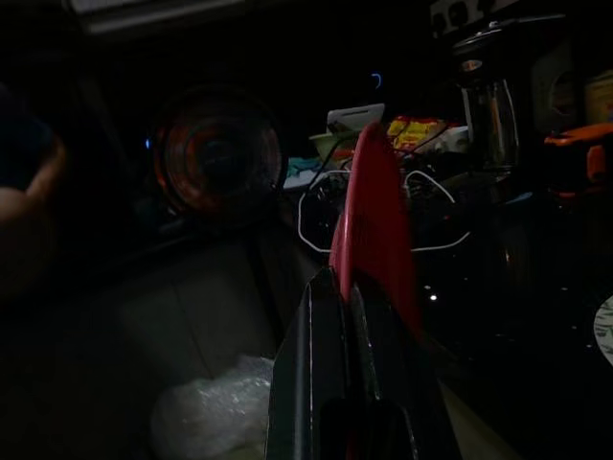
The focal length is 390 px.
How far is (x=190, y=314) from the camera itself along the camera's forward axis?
1.080 metres

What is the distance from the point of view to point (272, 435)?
0.210 feet

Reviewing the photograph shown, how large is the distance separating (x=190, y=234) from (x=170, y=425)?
477 millimetres

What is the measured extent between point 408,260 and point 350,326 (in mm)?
119

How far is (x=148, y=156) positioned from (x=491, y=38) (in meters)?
0.725

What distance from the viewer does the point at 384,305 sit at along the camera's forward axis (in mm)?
84

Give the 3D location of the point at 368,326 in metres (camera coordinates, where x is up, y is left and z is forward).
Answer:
(-0.021, -0.012, 0.077)

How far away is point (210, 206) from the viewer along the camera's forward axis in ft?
3.068

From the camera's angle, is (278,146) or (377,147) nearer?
(377,147)

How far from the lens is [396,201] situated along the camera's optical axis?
18.5 cm

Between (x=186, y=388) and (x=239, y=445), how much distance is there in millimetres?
258

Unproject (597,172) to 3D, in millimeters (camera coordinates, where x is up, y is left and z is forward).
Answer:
(61, -376, 503)

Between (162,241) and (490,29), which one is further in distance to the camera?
(162,241)

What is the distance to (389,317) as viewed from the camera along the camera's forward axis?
3.14 inches

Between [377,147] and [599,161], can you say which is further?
[599,161]

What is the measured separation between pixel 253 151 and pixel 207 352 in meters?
0.593

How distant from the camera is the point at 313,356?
0.234 feet

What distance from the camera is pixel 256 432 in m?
0.899

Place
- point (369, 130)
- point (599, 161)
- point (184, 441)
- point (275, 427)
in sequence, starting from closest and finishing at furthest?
1. point (275, 427)
2. point (369, 130)
3. point (599, 161)
4. point (184, 441)

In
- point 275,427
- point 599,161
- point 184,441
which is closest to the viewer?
point 275,427

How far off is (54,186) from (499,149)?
98.0cm

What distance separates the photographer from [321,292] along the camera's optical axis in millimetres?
88

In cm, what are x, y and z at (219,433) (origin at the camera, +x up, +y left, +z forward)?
(-50.0, 20.4, 90.6)
